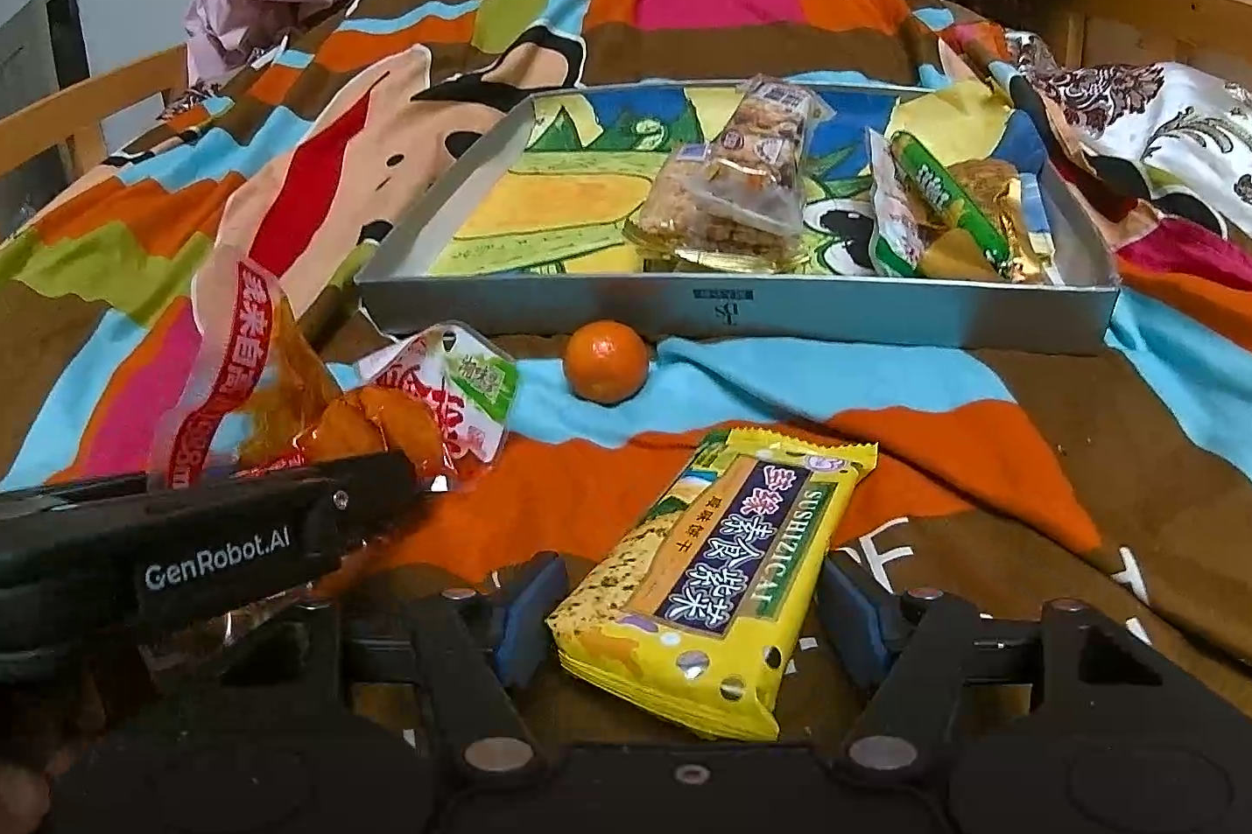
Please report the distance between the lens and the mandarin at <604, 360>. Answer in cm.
24.6 centimeters.
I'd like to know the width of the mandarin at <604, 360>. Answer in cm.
3.3 centimeters.
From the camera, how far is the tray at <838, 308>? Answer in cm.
24.7 centimeters.
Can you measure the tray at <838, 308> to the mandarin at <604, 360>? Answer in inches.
3.6 inches.
